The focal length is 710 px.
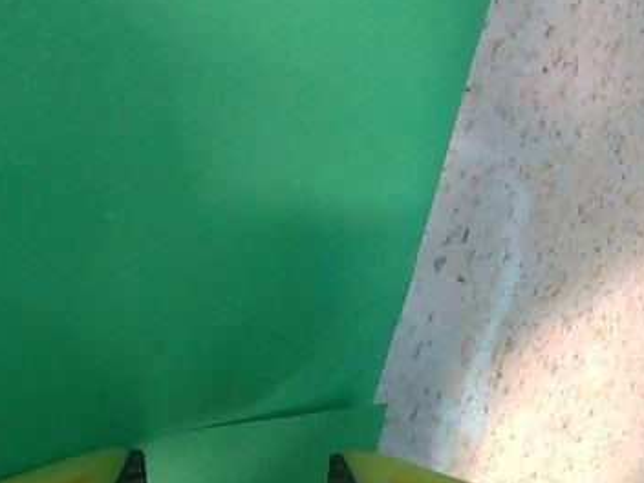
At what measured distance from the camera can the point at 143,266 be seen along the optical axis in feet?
0.277

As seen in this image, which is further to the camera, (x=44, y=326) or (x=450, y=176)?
(x=450, y=176)

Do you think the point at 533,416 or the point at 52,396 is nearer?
the point at 52,396

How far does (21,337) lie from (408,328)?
0.086 metres

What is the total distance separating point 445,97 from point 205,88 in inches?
2.24

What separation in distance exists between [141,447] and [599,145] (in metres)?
0.153

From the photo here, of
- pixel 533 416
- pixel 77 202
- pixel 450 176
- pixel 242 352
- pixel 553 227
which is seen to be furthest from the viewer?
pixel 533 416

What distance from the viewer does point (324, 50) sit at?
99mm

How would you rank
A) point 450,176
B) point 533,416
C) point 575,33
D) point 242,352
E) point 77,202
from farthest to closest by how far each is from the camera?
point 533,416 → point 575,33 → point 450,176 → point 242,352 → point 77,202

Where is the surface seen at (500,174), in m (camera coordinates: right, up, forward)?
(0.037, 0.014, 0.156)

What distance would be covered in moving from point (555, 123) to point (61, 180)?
0.426 feet

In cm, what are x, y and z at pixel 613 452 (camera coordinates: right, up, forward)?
(12.4, -9.1, 32.7)

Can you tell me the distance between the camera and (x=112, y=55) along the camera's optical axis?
0.238ft

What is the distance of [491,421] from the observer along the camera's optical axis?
196 mm

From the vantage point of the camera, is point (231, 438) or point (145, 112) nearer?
point (145, 112)

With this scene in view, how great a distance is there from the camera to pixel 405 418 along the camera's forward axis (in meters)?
0.154

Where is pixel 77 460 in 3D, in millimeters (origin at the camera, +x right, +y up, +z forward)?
(-29, -26, 82)

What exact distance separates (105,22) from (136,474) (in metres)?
0.053

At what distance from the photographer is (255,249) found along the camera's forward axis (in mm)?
100

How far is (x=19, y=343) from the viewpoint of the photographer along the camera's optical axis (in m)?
0.073

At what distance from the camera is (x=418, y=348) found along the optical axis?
14.9cm

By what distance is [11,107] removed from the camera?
65 mm
